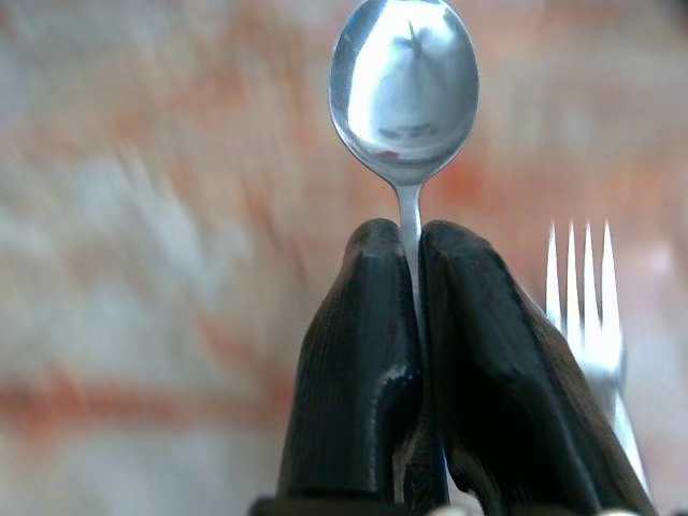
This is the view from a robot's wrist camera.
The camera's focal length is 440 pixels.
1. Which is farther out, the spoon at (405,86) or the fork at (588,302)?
fork
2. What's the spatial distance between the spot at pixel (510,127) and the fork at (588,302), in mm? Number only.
120
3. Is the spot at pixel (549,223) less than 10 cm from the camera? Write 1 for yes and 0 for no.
0
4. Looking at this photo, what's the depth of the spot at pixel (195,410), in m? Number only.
0.144
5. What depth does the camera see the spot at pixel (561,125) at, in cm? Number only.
24.0
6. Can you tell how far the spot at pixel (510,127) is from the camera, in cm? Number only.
24.1
